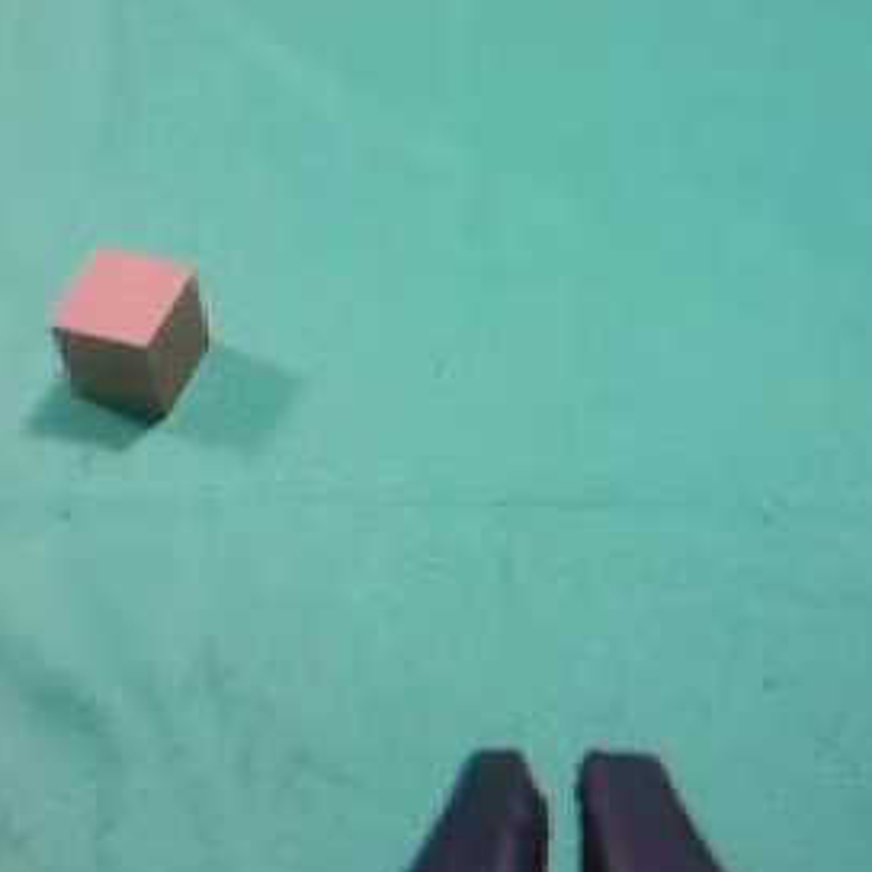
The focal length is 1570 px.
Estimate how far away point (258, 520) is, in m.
0.430
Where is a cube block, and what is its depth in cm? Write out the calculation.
Pixel: (133, 322)
Edge pixels: (97, 400), (164, 265)
Size in the image = √((164 - 97)² + (400 - 265)²) = 151 px
Physical size ≈ 4.4 cm
Depth = focal length × physical size / size in the image = 1570 × 4.4 / 151 = 45.7 cm
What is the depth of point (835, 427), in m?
0.446
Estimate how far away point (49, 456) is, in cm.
44.9
